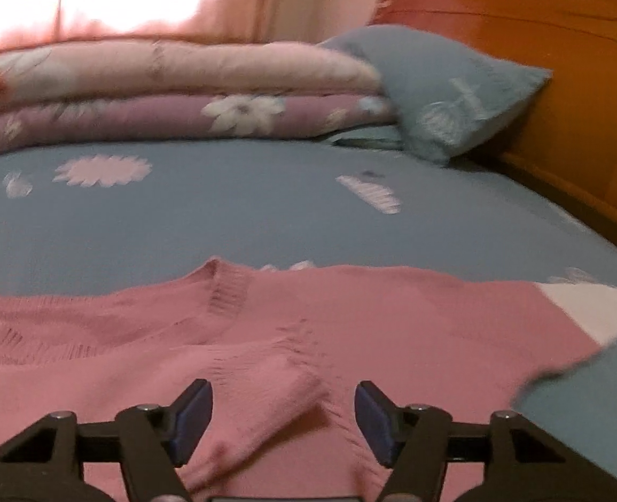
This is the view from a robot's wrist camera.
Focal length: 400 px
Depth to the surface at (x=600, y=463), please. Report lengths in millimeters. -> Approx. 196 millimeters
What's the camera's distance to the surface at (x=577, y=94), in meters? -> Approx. 0.715 meters
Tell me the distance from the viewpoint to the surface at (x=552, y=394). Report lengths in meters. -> Approx. 0.255 meters
